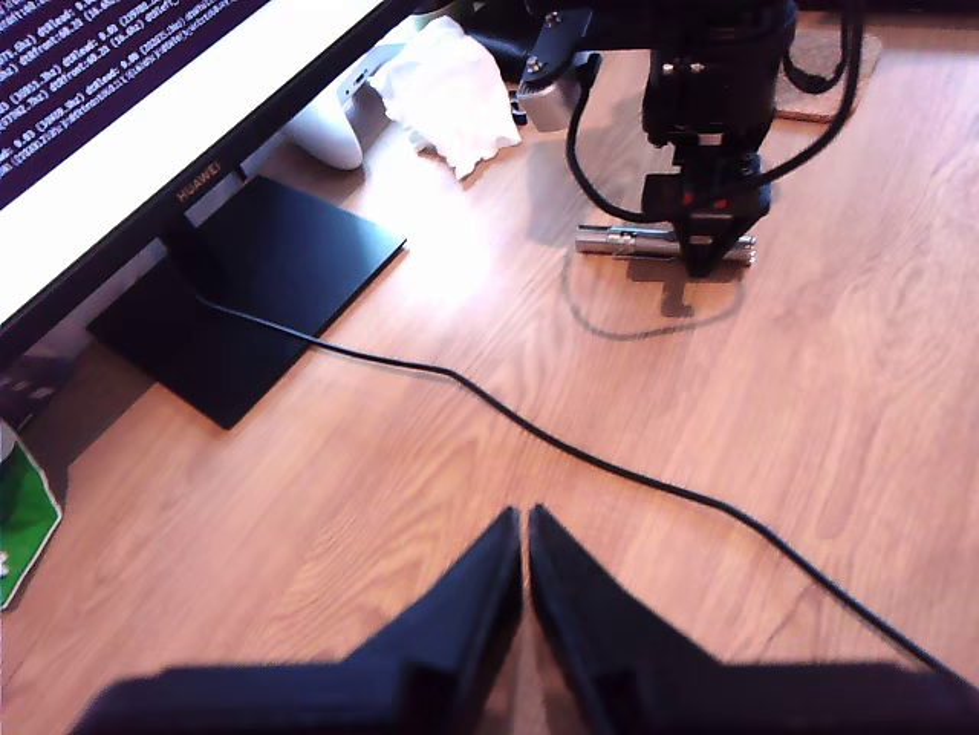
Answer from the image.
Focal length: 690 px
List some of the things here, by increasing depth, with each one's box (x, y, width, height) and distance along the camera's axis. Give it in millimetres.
1. black computer monitor: [0, 0, 418, 403], 358 mm
2. green card: [0, 423, 61, 186], 428 mm
3. brown cork coaster: [776, 28, 107, 94], 514 mm
4. crumpled white tissue: [370, 17, 150, 162], 535 mm
5. white game controller: [283, 43, 119, 127], 548 mm

